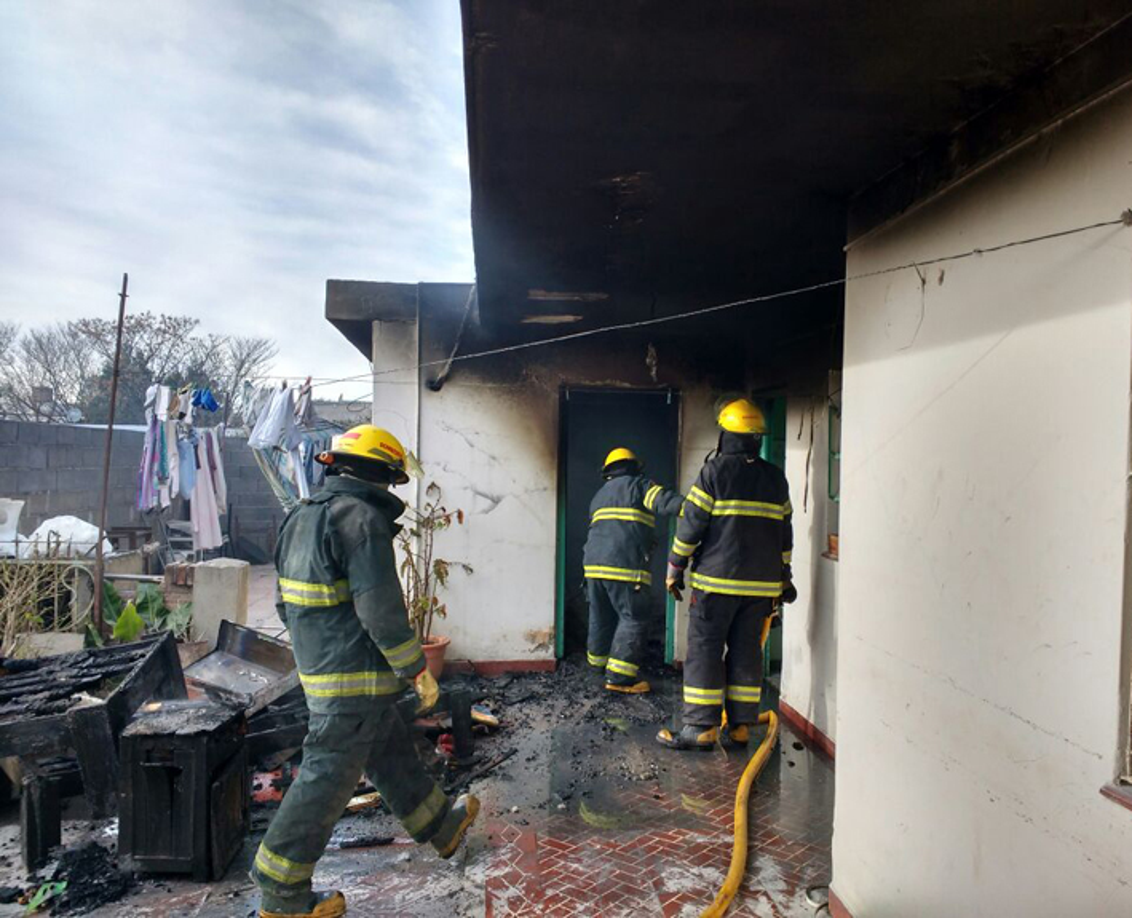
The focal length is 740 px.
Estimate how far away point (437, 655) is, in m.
6.164
